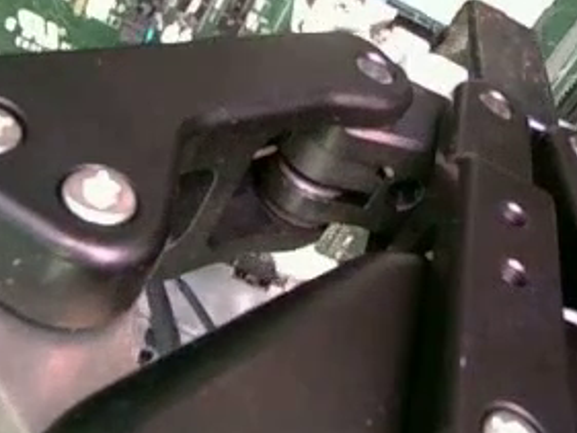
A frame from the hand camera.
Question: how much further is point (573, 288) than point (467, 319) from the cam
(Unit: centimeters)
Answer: Approximately 3.0 centimeters

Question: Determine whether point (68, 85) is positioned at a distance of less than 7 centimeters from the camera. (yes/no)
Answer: No

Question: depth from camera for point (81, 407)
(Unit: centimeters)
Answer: Approximately 6.7 centimeters

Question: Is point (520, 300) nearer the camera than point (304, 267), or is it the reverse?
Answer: Point (520, 300)

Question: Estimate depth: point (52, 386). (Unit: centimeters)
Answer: Approximately 7.3 centimeters

